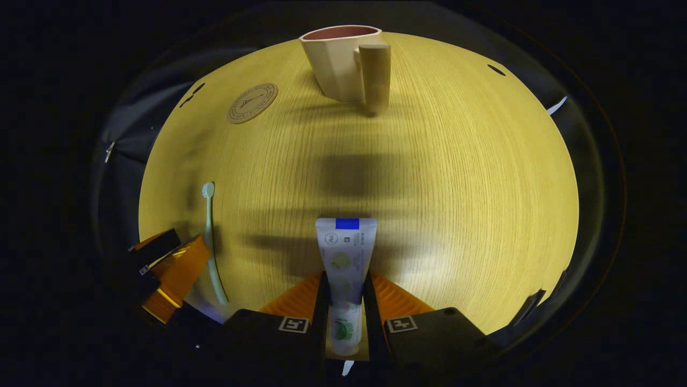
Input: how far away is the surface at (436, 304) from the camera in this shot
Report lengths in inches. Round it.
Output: 5 inches
